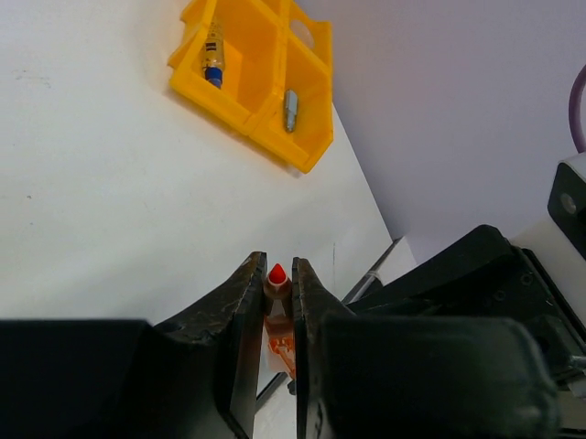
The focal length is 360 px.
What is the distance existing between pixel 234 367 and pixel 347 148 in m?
0.708

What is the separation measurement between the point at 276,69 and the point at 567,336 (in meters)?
0.441

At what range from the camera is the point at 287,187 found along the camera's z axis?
55.6 cm

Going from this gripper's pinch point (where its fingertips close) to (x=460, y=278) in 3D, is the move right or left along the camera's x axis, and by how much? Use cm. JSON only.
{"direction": "right", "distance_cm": 8.8}

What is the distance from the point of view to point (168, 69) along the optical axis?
440 mm

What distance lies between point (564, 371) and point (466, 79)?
2.074 ft

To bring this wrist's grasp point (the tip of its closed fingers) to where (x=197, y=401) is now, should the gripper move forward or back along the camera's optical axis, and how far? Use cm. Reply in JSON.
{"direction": "back", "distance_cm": 9.2}

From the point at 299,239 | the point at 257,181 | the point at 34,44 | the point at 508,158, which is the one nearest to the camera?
the point at 34,44

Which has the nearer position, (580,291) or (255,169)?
(580,291)

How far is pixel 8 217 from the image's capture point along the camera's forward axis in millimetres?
276

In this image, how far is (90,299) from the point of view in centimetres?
30.3

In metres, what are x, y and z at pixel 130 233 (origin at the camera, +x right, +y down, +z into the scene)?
(-0.157, 0.010, 0.346)

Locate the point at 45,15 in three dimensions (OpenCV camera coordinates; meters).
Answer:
(-0.239, -0.200, 0.343)

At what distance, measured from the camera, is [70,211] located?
311mm

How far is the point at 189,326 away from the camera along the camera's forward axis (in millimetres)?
75

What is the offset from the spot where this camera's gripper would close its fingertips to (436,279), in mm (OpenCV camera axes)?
(79, 12, 32)

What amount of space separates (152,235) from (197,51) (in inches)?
8.24

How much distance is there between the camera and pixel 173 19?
0.471m

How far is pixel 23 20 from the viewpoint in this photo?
0.326m

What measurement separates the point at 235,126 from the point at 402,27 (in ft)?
1.396

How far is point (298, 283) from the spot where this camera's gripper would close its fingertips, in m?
0.041

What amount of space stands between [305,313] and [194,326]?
26 mm

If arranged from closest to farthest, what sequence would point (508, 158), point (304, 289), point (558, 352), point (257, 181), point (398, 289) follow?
point (304, 289) < point (558, 352) < point (398, 289) < point (257, 181) < point (508, 158)

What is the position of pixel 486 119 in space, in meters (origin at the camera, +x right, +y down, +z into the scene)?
(0.351, -0.188, 0.647)

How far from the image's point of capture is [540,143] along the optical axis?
2.016 feet

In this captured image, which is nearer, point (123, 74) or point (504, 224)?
point (123, 74)
